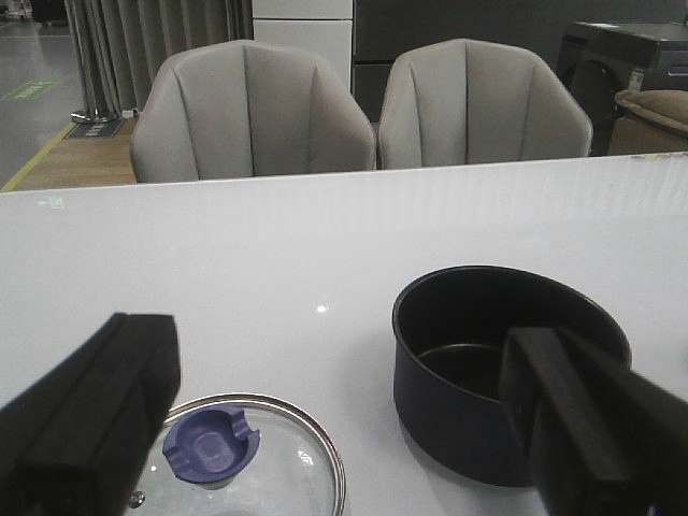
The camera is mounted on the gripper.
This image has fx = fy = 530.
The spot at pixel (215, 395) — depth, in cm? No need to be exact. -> The spot at pixel (215, 395) sits about 45 centimetres away.
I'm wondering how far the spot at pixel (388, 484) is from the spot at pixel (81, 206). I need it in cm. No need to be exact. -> Approximately 61 centimetres.
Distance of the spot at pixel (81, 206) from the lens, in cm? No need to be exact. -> Looks like 77 centimetres.
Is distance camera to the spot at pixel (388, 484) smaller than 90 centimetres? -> yes
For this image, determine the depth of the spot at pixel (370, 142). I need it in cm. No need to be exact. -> Somewhere near 107 centimetres.
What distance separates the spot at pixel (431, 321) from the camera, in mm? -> It's roughly 482 millimetres from the lens.
